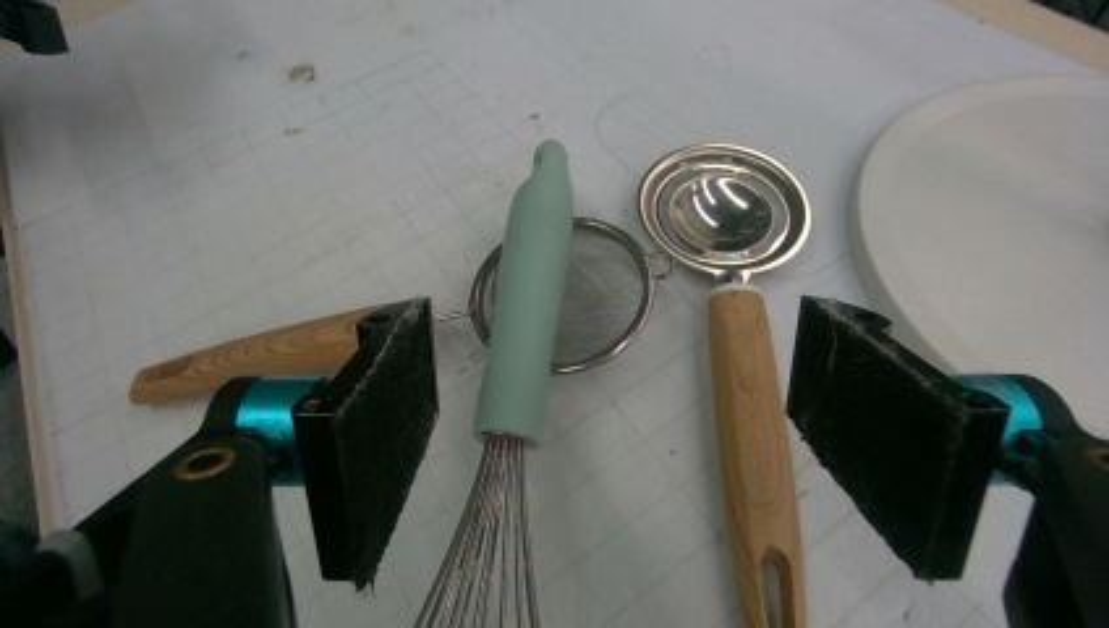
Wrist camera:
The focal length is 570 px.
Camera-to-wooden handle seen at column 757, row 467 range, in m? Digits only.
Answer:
0.175
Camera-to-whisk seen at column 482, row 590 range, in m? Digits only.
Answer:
0.178
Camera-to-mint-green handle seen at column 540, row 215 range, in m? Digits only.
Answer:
0.201
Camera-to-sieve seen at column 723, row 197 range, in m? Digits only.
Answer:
0.245
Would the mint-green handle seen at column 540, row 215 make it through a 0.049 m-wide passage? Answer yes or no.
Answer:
Yes
